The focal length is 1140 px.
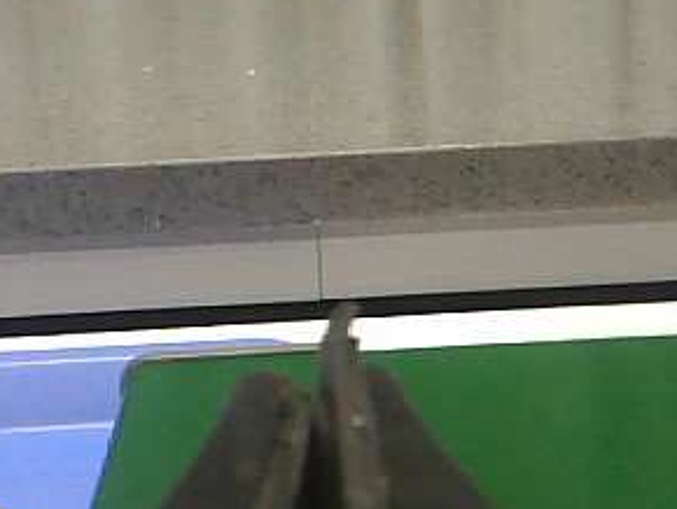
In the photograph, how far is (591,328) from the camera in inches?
23.68

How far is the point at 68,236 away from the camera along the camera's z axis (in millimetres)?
607

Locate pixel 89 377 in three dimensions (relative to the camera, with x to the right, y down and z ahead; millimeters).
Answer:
(-114, 56, 527)

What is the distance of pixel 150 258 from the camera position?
0.62 metres

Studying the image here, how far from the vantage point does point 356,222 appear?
0.61 m

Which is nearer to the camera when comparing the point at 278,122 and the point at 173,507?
the point at 173,507

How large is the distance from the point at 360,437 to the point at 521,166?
1.673ft

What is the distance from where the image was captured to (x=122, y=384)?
44.2 centimetres

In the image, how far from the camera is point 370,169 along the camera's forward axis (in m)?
0.60

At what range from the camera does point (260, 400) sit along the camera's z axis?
0.365ft

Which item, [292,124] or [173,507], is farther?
[292,124]

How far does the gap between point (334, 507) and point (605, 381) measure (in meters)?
0.33

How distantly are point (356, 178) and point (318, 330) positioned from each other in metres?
0.08

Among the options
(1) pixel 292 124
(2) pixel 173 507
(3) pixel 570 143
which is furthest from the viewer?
(1) pixel 292 124

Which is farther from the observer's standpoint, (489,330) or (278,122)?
(278,122)

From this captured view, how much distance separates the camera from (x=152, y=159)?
600 millimetres

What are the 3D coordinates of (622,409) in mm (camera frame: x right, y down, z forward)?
(97, 53, 398)

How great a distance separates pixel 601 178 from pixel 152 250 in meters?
0.24

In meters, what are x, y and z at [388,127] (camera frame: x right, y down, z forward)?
(0.028, -0.071, 0.635)

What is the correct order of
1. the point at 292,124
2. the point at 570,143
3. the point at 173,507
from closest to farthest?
the point at 173,507 < the point at 570,143 < the point at 292,124

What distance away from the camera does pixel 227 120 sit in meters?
0.67

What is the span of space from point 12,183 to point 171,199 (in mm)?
83

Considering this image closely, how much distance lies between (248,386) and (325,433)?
1.0 centimetres
